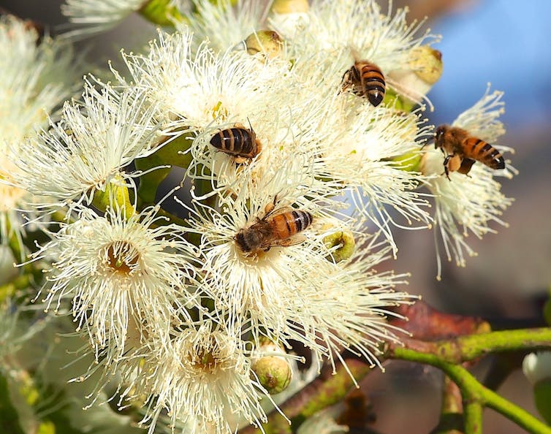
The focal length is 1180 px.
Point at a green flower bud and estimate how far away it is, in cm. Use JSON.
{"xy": [419, 71], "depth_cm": 22.0}
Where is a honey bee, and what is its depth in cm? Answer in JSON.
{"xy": [274, 229], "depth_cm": 17.7}
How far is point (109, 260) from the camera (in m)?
0.18
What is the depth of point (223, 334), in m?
0.18
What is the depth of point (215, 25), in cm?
23.7
